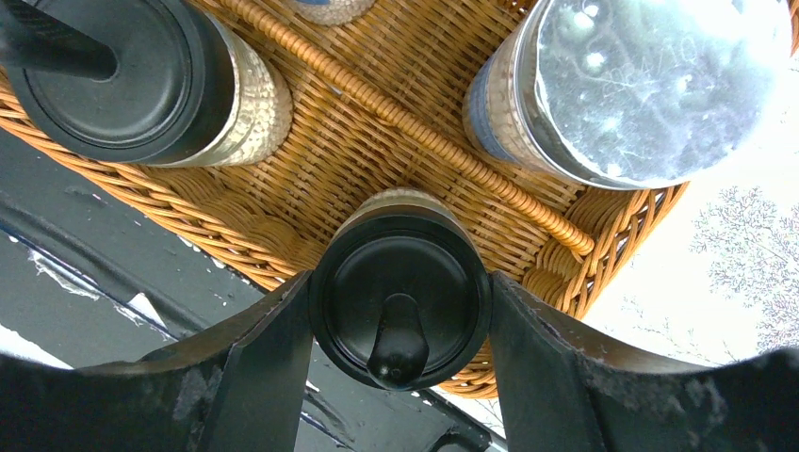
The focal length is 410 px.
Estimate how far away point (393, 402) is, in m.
0.101
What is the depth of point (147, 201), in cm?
19.0
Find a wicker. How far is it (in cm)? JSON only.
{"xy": [375, 140], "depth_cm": 24.2}
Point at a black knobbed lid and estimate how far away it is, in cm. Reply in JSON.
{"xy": [400, 291], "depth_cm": 12.2}
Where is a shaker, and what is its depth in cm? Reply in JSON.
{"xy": [623, 91], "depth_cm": 9.1}
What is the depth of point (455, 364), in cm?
3.3
